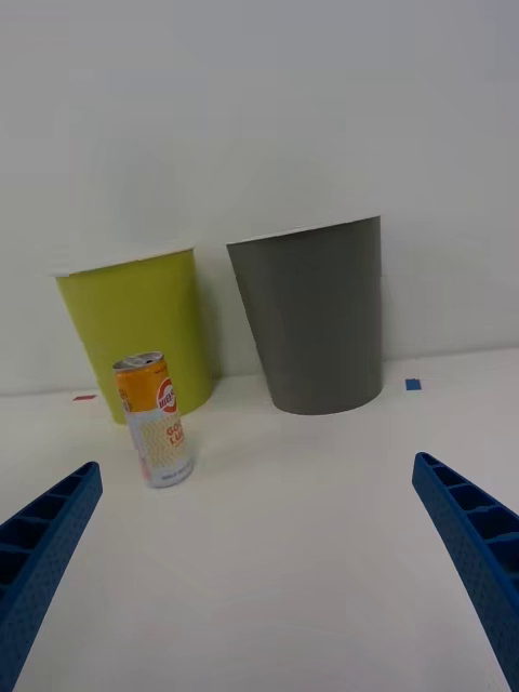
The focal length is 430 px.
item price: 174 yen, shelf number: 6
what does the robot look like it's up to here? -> it seems to be getting ready to pick up the can, maybe to drop it in one of the bins.
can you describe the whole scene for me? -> two tapered bins, one yellow-green and one dark gray, stand on a white surface against a white wall. a slim orange and white drink can stands in front of the yellow-green one. blue gripper fingers poke in from both sides at the bottom.
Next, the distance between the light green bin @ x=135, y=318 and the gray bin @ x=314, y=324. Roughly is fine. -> 23 cm
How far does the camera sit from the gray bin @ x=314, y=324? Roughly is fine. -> 50 cm
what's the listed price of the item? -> 174 yen
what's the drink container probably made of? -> thin metal, likely aluminum
